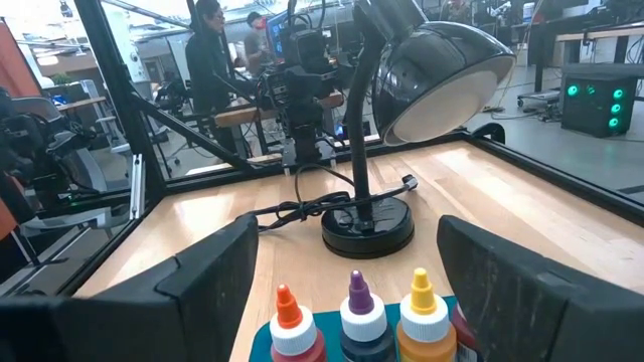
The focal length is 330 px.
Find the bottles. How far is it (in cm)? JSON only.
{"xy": [359, 306], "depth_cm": 19.0}
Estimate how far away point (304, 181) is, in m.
0.691
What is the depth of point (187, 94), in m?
2.101
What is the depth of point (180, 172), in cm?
85.9
